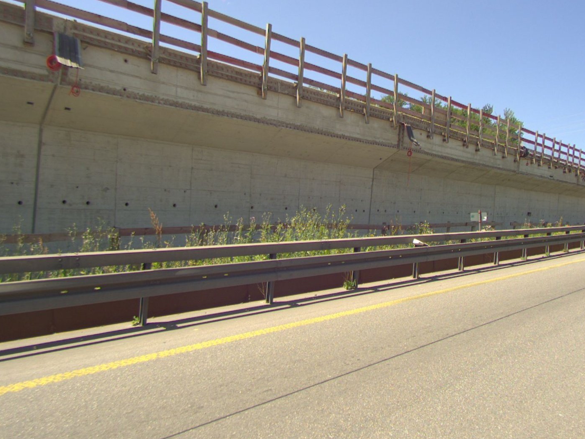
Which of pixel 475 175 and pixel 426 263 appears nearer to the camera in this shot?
pixel 426 263

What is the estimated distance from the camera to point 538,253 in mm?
15489

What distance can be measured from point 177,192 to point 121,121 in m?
2.03

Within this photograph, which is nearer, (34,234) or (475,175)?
(34,234)

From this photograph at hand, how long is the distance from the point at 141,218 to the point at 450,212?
44.3ft

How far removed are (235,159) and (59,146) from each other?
4.07 metres

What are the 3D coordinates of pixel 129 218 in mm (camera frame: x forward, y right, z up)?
(9378, -3614, 37)

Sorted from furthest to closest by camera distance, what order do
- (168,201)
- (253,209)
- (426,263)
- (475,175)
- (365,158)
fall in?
(475,175)
(365,158)
(253,209)
(426,263)
(168,201)

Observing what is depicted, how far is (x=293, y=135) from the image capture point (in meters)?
11.1

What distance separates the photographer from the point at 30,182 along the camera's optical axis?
26.7ft

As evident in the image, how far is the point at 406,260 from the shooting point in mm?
8335

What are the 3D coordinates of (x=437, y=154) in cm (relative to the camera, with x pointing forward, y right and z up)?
(1533, 541, 231)

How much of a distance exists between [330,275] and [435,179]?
1044 cm

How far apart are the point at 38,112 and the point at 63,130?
62 centimetres

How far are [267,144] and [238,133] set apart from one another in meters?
1.07

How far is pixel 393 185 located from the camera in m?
15.4

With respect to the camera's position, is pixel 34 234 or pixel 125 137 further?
pixel 125 137

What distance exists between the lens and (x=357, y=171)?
1404 cm

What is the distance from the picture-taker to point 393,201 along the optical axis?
15429mm

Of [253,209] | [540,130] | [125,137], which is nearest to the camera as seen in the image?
[125,137]

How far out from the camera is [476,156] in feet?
56.8

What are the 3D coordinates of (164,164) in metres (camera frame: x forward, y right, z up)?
(9.78, -2.99, 1.24)

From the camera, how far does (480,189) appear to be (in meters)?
19.8
